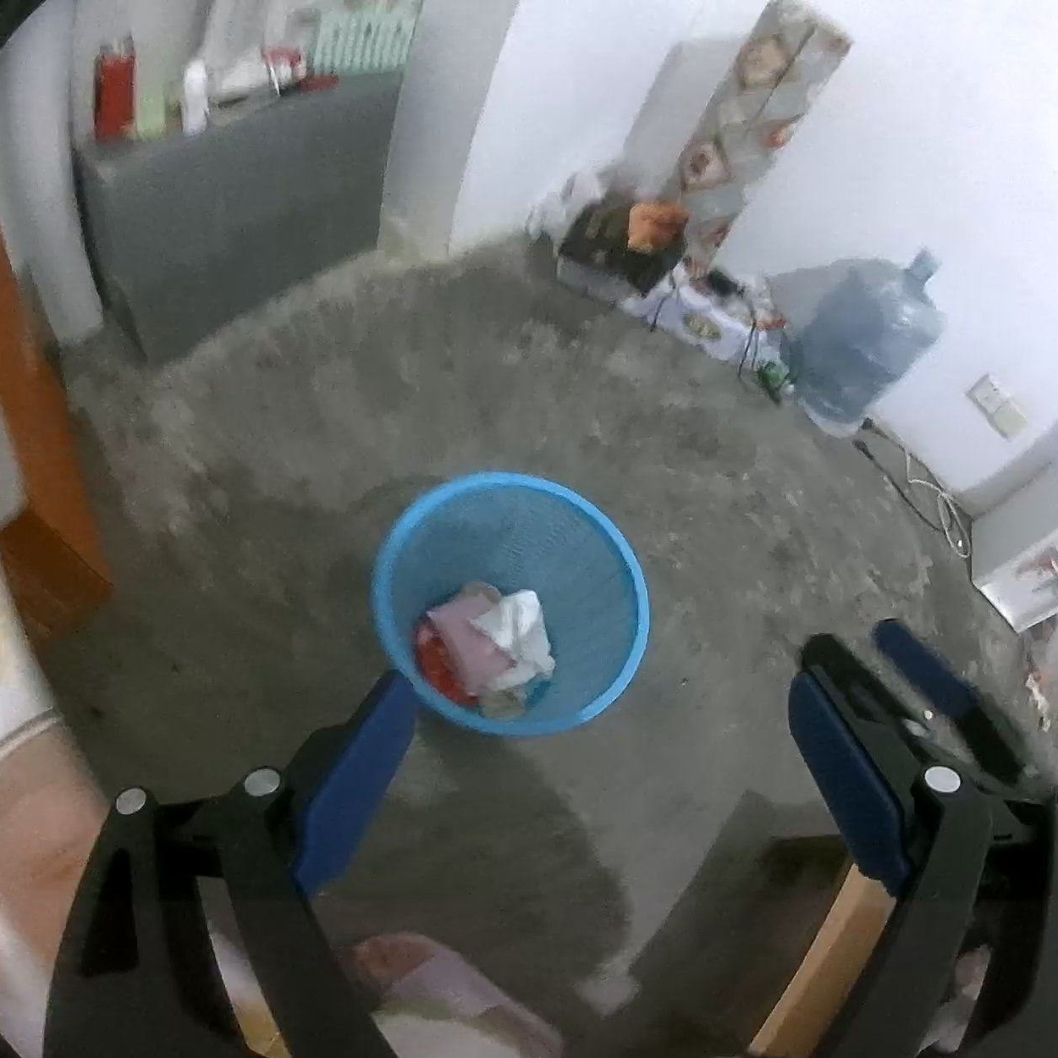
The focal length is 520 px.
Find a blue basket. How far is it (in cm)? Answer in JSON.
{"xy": [514, 532], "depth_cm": 56.4}
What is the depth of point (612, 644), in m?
0.513
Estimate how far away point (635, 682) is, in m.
0.684
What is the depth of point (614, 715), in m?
0.652
